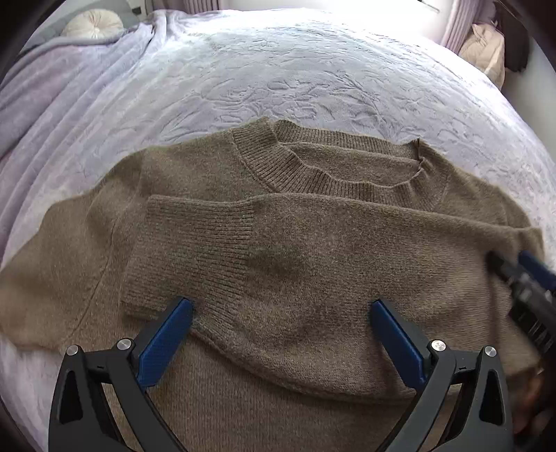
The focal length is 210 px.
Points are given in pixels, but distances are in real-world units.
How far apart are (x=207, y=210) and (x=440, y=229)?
150 mm

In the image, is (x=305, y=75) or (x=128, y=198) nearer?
(x=128, y=198)

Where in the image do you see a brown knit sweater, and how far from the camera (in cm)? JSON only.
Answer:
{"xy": [295, 250], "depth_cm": 11.0}

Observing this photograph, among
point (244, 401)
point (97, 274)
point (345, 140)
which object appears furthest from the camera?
point (345, 140)

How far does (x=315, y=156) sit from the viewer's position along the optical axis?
5.57 inches

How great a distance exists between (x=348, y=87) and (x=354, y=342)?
248mm

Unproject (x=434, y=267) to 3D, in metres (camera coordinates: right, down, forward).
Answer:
(0.095, 0.018, 0.105)

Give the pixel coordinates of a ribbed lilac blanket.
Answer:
[52,104]

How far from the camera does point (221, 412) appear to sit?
3.03 inches

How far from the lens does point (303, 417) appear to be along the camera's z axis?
0.256 feet

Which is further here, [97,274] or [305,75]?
[305,75]

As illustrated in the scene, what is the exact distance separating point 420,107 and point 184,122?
27.5cm

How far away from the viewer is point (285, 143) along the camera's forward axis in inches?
5.76

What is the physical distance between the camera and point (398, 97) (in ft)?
0.632

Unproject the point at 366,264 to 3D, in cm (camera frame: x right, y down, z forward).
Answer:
(4.6, 1.5, 10.8)

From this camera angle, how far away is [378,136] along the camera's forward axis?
0.526 feet

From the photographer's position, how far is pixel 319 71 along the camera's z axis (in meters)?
0.210

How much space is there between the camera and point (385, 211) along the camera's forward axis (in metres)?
0.117

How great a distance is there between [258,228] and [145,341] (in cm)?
7.9
